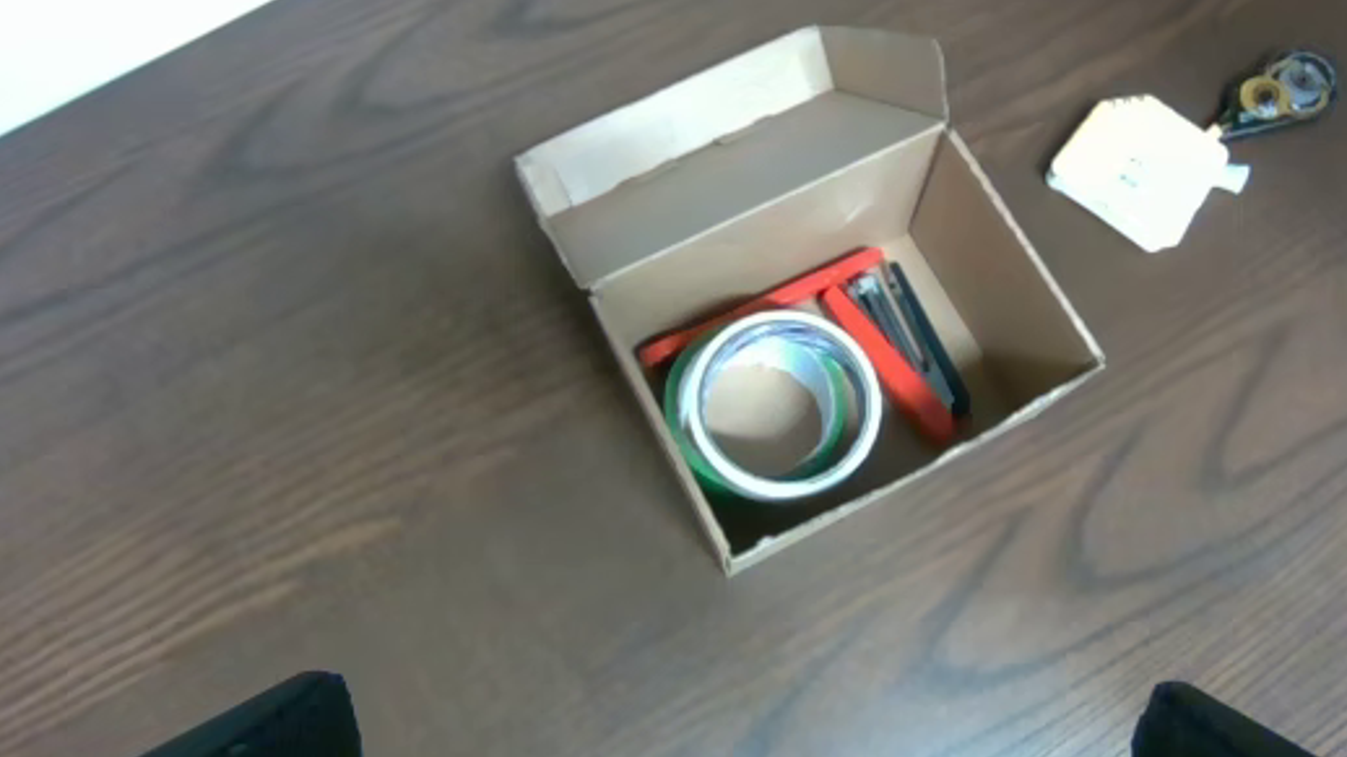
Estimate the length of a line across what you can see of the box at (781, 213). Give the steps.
True size ≈ 26.4 cm
Edges: (705, 71), (920, 475)
Size in the image = √((920 - 705)² + (475 - 71)²) = 458 px
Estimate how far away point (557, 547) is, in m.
0.454
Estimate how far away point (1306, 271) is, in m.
0.493
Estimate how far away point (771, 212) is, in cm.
40.2
